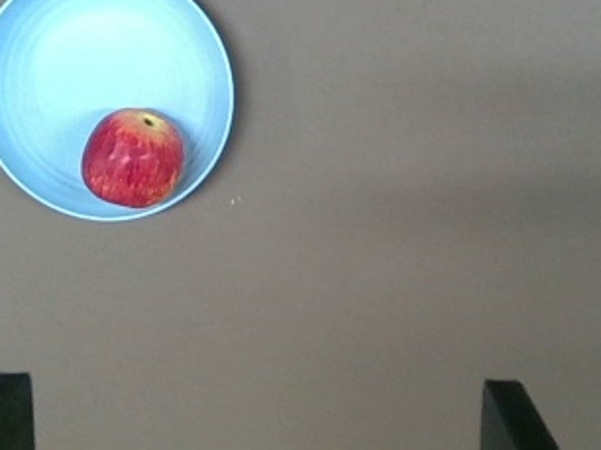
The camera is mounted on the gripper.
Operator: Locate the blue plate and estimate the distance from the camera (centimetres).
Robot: column 75, row 48, 58.0 centimeters
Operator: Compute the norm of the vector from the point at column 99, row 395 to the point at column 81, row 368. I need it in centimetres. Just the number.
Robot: 2.9
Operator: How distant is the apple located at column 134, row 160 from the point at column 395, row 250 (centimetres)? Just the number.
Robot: 22.5
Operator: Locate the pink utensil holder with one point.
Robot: Not found
